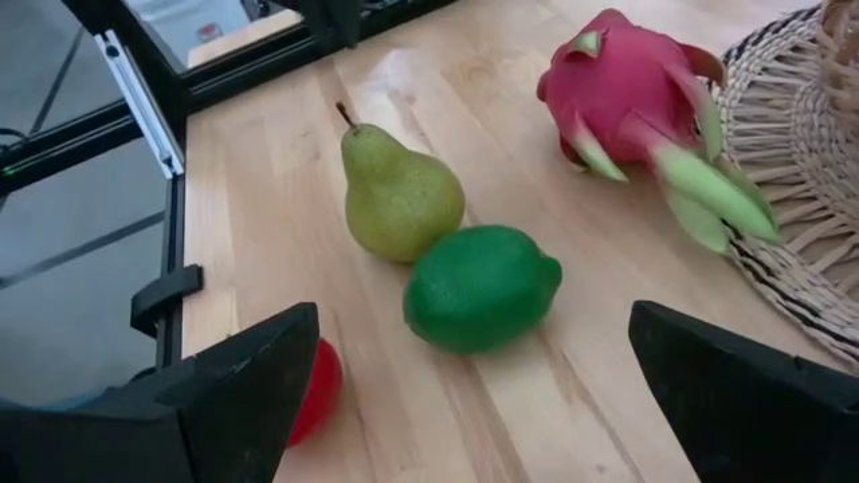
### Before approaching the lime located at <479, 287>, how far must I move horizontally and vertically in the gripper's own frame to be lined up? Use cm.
Right by 1.3 cm, down by 4.0 cm.

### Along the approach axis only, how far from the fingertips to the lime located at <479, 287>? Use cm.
9.8 cm.

